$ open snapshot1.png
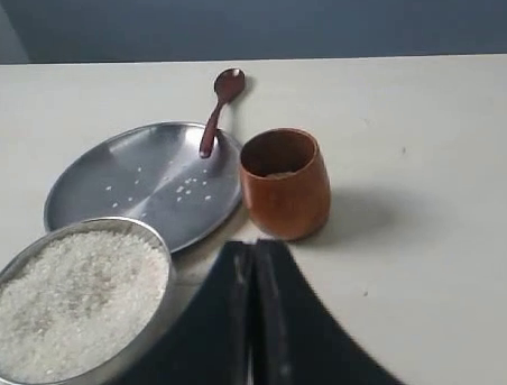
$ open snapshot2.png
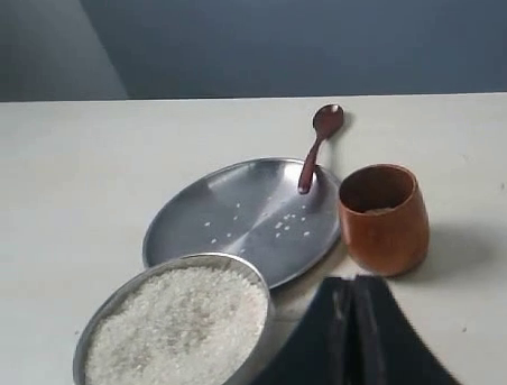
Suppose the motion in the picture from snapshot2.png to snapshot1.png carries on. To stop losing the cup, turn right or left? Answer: left
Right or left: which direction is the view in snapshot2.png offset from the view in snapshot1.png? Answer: left
